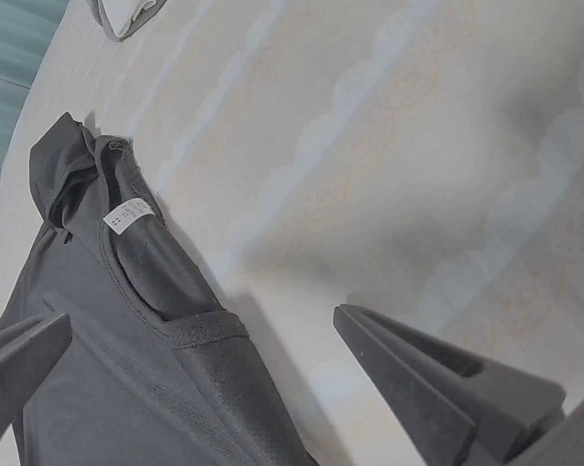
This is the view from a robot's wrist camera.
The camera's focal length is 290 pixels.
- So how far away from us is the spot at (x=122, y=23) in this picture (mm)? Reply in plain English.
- In this image, the depth of the spot at (x=122, y=23) is roughly 206 mm.
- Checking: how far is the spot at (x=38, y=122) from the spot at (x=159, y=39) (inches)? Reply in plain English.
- The estimated distance from the spot at (x=159, y=39) to the spot at (x=38, y=122) is 23 in.
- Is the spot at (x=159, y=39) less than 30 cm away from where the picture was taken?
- yep
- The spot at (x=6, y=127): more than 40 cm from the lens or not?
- yep
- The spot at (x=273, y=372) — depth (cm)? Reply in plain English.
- The distance between the lens and the spot at (x=273, y=372) is 13 cm.
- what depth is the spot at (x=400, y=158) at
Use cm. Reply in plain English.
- The spot at (x=400, y=158) is at a depth of 11 cm.
